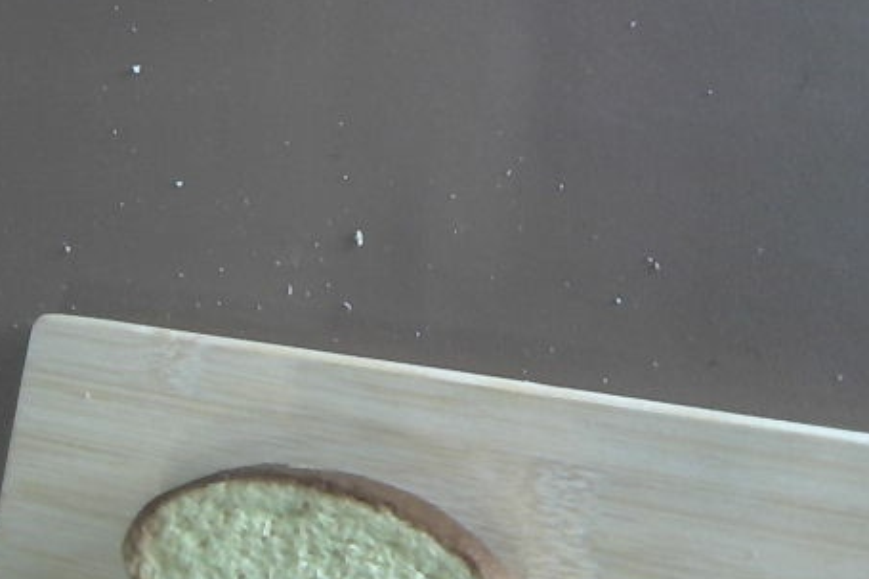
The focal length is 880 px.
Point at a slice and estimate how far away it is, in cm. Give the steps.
Location: (264, 545)
Edges: (123, 548), (484, 548)
Size in pixels = 484 - 123 = 361 px
True size: about 9.4 cm
Depth = focal length * true size / size in pixels = 880 * 9.4 / 361 = 22.9 cm
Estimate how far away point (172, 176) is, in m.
0.28
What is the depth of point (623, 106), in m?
0.25
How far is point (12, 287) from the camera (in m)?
0.29
